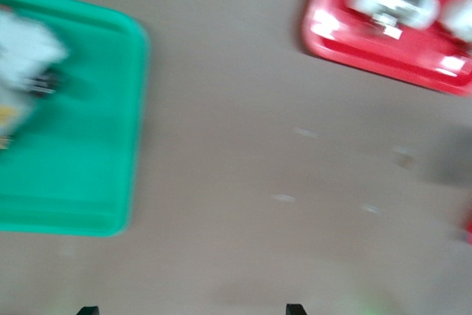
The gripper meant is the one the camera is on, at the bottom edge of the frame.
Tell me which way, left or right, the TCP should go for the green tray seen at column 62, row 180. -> left
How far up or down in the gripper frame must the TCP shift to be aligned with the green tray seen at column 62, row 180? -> up: 51 millimeters
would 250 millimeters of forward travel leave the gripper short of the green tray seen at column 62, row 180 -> yes
